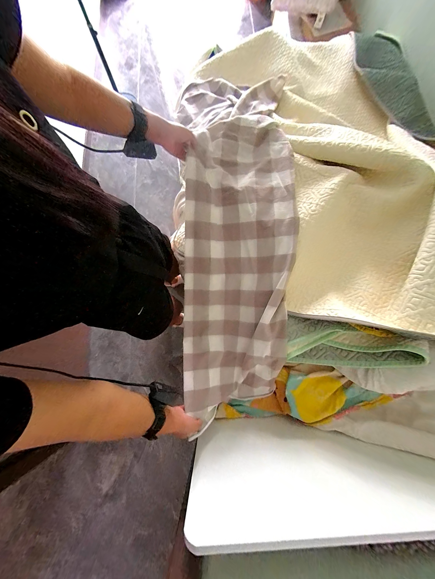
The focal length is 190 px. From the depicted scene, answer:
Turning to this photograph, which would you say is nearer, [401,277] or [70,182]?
[70,182]

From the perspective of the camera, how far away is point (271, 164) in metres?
0.631

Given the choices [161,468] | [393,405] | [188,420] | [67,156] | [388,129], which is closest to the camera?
[67,156]

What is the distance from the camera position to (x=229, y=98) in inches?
35.76

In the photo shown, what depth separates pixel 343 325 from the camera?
1.794ft

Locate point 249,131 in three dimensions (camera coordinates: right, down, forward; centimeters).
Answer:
(11.1, -55.0, 64.3)

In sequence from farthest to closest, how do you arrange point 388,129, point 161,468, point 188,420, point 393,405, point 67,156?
point 161,468, point 388,129, point 393,405, point 188,420, point 67,156

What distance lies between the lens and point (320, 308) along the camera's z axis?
1.817 feet

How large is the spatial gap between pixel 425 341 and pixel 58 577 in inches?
85.68

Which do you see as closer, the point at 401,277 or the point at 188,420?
the point at 188,420

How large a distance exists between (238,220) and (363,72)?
3.682 ft

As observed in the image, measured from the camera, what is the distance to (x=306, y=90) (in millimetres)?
963

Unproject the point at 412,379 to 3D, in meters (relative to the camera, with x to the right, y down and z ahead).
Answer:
(0.474, 0.219, 0.450)

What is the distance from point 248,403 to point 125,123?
0.905m

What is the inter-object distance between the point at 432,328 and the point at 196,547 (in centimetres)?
67.1

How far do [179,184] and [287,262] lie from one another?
146.9 cm

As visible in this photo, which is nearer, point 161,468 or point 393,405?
point 393,405

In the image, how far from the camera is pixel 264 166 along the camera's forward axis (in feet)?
2.079

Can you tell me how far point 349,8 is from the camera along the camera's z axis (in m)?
1.102

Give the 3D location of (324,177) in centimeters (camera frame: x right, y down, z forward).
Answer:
(36.0, -37.5, 62.1)

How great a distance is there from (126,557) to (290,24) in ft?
11.700

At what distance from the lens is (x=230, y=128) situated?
0.624 m

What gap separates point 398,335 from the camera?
0.471 meters
